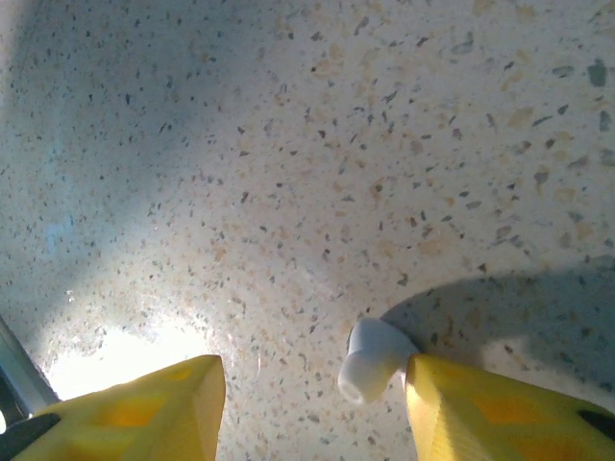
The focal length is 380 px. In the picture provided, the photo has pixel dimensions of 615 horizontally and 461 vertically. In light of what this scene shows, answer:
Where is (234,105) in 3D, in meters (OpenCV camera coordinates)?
(-0.024, -0.043, 0.124)

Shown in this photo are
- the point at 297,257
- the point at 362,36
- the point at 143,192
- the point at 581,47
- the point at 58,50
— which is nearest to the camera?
the point at 581,47

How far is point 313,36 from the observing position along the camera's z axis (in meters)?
0.105

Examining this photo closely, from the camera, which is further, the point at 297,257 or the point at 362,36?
the point at 297,257

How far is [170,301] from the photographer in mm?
156

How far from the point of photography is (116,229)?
0.170 metres

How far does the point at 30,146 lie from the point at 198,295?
0.144 m

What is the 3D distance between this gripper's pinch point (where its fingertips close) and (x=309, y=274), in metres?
0.033

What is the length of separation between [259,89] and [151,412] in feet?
0.306

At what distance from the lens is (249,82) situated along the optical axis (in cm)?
11.9

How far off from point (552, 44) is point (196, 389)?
0.101 metres

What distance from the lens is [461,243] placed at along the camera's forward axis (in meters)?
0.092

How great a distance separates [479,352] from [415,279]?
0.024 meters

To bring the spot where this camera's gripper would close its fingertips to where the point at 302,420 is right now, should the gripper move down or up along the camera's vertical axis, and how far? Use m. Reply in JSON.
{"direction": "down", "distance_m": 0.028}

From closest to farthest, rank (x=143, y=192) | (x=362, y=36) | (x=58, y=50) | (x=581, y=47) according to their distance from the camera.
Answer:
1. (x=581, y=47)
2. (x=362, y=36)
3. (x=143, y=192)
4. (x=58, y=50)

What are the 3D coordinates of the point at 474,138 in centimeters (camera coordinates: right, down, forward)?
(3.8, -2.2, 8.7)

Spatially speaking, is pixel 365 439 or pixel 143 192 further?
pixel 143 192

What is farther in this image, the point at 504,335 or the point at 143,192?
the point at 143,192

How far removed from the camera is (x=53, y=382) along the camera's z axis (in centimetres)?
23.0

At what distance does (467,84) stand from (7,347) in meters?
0.328

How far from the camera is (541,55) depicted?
0.256 feet

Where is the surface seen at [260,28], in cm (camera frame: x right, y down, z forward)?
(-1.5, -6.3, 11.4)

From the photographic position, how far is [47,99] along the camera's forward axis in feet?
0.618

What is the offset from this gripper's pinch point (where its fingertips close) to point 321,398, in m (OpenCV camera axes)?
(0.003, 0.018, 0.028)

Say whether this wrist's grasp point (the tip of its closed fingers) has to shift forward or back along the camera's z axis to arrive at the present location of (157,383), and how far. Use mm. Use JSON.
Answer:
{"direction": "back", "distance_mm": 19}

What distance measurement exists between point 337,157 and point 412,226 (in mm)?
29

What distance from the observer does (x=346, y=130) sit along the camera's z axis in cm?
10.4
